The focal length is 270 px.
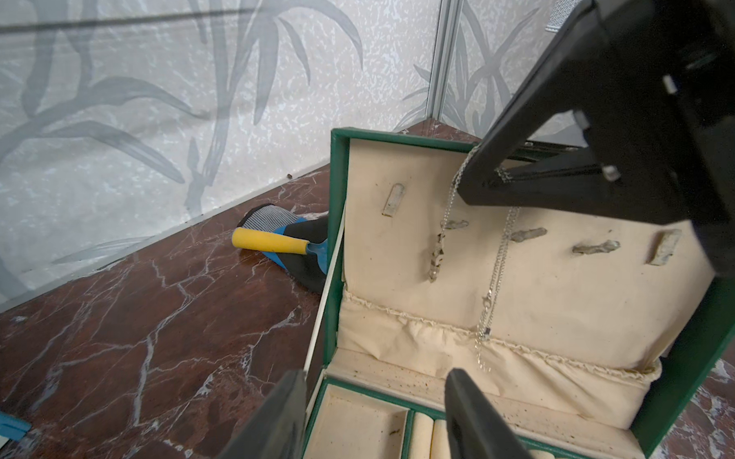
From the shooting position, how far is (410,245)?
0.189m

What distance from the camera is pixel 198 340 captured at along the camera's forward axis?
0.285 meters

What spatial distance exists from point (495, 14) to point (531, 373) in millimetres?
646

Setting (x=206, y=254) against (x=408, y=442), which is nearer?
(x=408, y=442)

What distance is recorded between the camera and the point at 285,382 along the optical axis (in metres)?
0.087

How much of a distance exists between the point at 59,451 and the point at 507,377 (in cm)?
35.1

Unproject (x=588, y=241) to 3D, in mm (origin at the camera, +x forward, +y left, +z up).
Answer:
(161, -132, -7)

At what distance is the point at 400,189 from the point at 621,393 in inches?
7.68

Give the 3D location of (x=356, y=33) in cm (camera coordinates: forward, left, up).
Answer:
(49.7, 2.0, 33.3)

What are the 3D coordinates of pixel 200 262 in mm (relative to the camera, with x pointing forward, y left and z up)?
(356, 213, -39)

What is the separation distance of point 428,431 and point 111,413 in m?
0.267

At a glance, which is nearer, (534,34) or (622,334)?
(622,334)

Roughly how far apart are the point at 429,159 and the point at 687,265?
0.156m

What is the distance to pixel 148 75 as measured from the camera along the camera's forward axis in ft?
1.091

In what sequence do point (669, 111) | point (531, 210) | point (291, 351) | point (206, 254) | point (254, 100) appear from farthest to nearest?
point (254, 100), point (206, 254), point (291, 351), point (531, 210), point (669, 111)

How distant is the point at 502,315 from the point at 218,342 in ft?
0.880

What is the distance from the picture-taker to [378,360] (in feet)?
0.736

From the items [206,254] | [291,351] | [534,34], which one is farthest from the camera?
[534,34]

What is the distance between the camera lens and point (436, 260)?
0.610 ft

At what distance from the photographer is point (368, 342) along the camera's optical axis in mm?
220

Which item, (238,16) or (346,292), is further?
(238,16)

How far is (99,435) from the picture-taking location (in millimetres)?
229

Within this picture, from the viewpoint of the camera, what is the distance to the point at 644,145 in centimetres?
8.0
